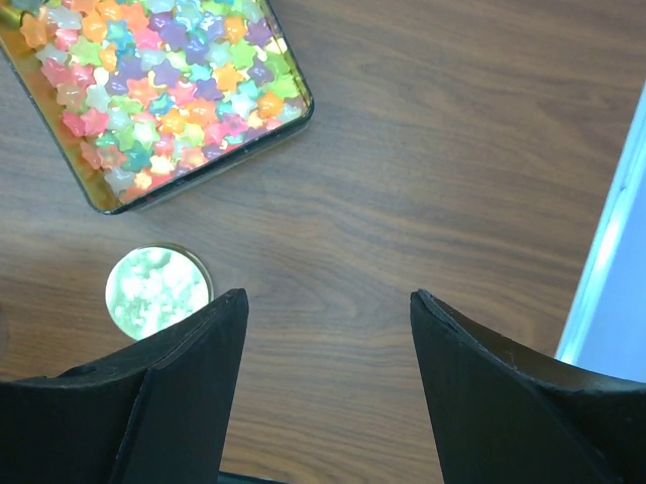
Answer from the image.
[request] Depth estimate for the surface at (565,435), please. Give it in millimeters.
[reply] 54mm
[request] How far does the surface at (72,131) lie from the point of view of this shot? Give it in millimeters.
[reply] 292mm
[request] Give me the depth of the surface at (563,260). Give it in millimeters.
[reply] 363mm
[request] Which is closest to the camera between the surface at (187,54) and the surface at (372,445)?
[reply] the surface at (187,54)
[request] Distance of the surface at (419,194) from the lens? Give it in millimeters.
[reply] 343mm
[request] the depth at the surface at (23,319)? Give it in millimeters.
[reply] 327mm
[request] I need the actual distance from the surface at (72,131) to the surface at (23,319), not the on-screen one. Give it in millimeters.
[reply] 163mm
